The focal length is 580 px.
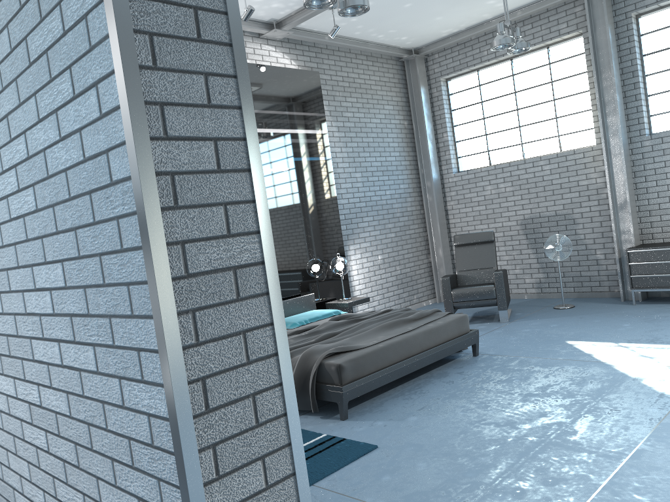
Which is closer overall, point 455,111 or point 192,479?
point 192,479

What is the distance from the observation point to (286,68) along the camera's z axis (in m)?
7.27

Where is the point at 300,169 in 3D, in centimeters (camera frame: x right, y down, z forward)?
(-43, -103, 732)

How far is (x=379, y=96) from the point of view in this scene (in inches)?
344

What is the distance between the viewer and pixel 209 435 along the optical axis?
1.21m

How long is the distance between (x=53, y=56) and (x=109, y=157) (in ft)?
1.13

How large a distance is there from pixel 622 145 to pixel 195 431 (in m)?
7.16

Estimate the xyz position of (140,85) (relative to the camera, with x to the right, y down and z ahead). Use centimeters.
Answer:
(-39, -33, 115)

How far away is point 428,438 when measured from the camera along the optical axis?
3728mm

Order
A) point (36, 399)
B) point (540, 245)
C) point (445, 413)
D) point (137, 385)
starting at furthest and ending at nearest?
point (540, 245) → point (445, 413) → point (36, 399) → point (137, 385)

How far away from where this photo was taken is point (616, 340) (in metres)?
5.48

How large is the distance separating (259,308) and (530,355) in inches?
181

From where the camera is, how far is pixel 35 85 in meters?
1.47

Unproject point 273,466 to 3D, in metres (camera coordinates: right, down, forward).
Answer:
(-0.14, 0.49, 1.32)

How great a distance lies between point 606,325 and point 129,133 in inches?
239

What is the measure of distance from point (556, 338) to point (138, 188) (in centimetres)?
548

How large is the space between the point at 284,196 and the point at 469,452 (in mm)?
4350

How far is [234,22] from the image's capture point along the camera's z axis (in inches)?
52.3

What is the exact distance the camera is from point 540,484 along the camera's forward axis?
115 inches

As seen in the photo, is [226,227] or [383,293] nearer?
[226,227]

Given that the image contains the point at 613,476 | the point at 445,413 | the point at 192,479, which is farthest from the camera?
the point at 445,413

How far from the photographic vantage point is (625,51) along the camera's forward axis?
7.16 metres
